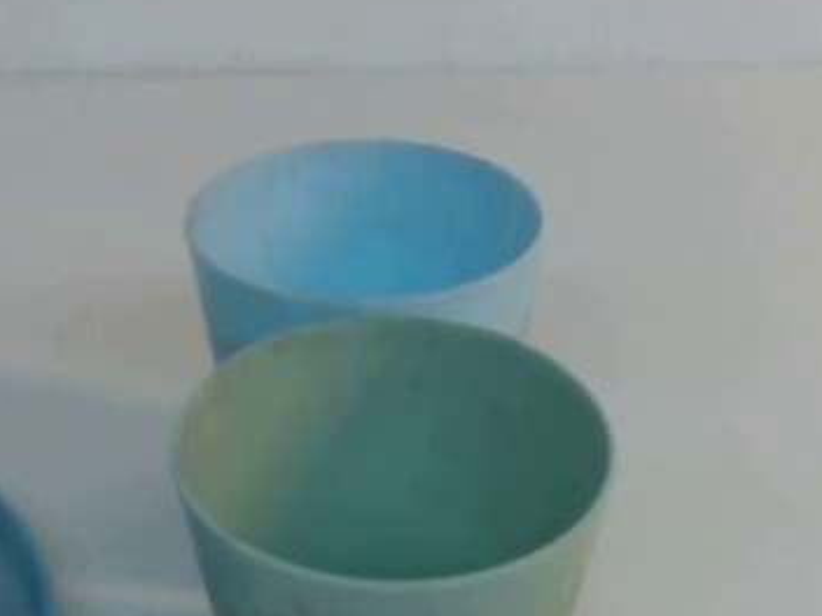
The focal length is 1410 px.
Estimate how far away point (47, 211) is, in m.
0.482
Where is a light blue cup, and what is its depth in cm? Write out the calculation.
Location: (360, 236)
Opposite edges: (191, 257), (543, 227)
Size in pixels = √((543 − 191)² + (257 − 227)²) = 353 px
Actual size ≈ 8.3 cm
Depth = focal length × actual size ÷ size in pixels = 1410 × 8.3 ÷ 353 = 33.2 cm
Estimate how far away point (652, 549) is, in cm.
35.9
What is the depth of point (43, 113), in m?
0.535
